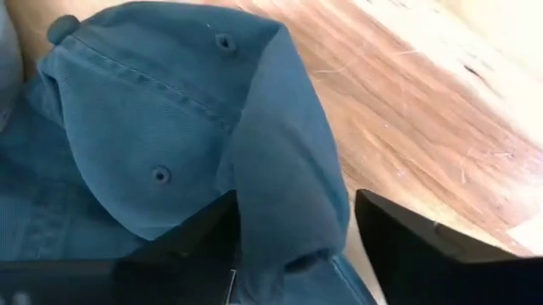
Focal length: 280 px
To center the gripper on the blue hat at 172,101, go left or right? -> left
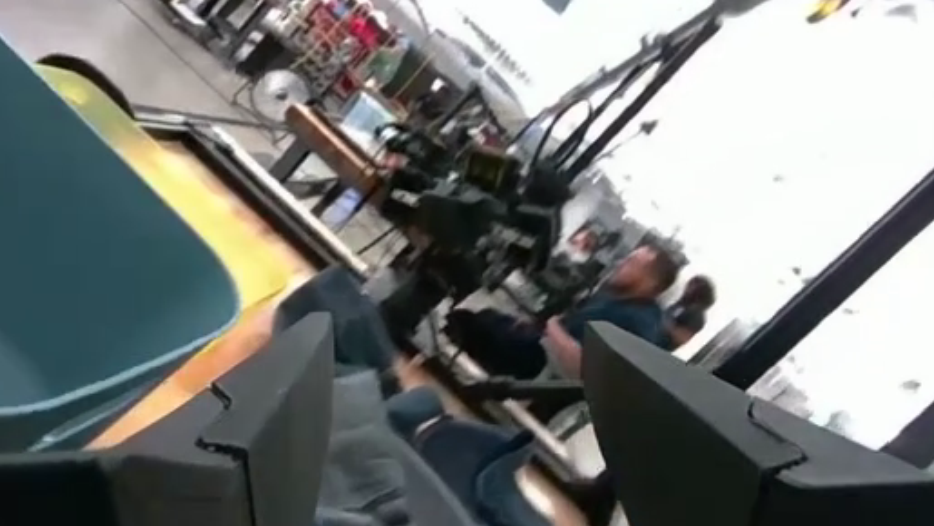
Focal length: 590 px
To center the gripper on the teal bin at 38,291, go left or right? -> left
